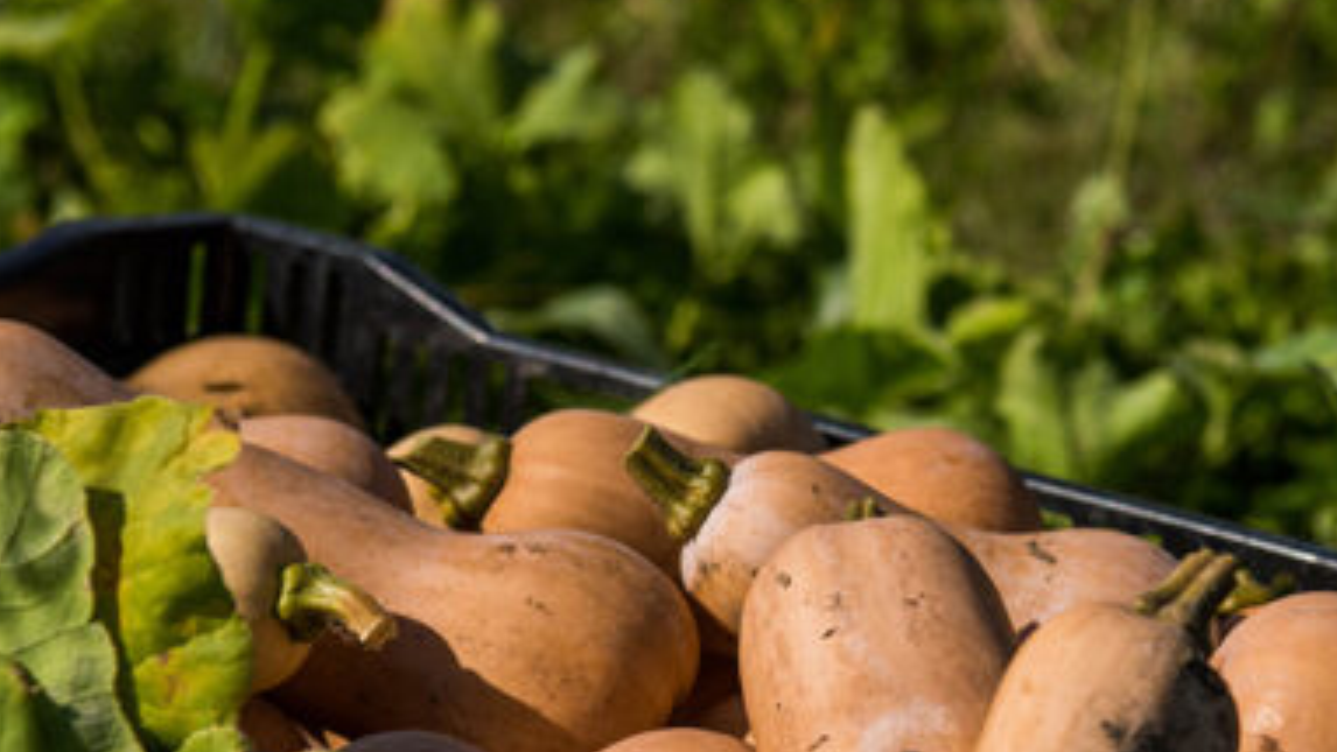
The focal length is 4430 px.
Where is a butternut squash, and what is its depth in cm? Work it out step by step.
Position in the image: (481, 627)
Endpoints: (215, 487), (680, 697)
Apparent size = √((680 − 215)² + (697 − 487)²) = 510 px
Real size ≈ 19.7 cm
Distance from the camera = focal length × real size / apparent size = 4430 × 19.7 / 510 = 171.1 cm
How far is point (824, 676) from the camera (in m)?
1.58
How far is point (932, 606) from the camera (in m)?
1.59
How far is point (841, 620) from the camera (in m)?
1.58
